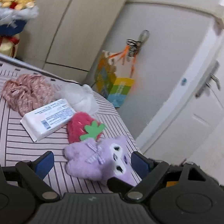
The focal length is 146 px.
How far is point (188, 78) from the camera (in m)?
0.490
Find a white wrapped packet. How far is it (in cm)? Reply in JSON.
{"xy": [49, 118], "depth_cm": 21.4}
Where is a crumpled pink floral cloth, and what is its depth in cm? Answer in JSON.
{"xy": [27, 93], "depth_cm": 22.2}
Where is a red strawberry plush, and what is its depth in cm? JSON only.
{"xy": [82, 128], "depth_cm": 22.4}
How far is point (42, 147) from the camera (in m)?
0.199
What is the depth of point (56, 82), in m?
0.389
